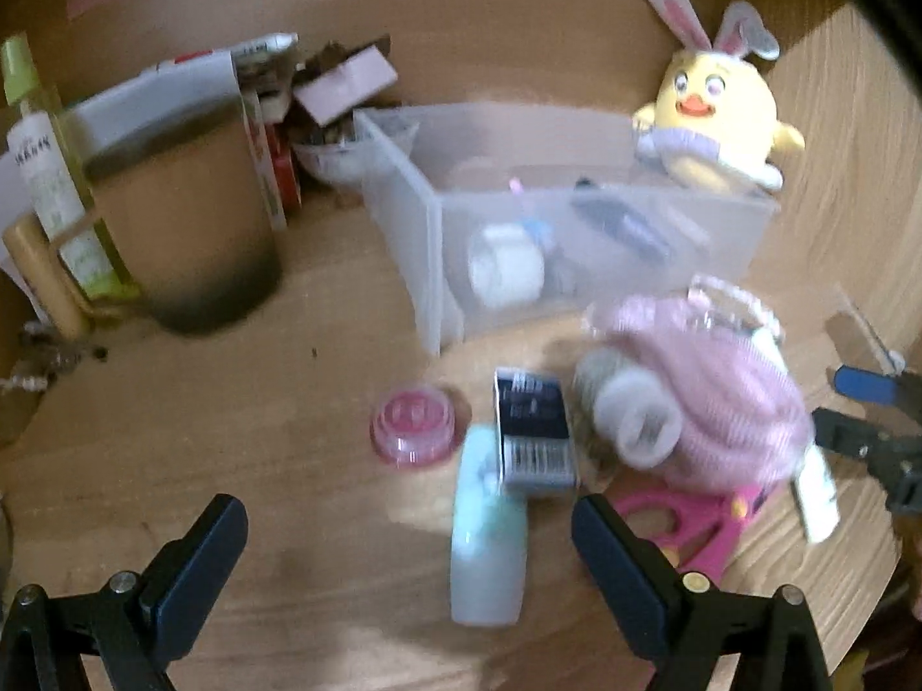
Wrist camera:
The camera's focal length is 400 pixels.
When the brown cylinder at (184, 226) and the pale mint bottle at (488, 537) are slid together sideways, which edge of the brown cylinder at (184, 226) makes contact, left or right?
Right

A gripper sweeps horizontally across the image from the right edge to the left edge. Which does it pass first, the round pink jar at (414, 424) or the brown cylinder at (184, 226)?
The round pink jar

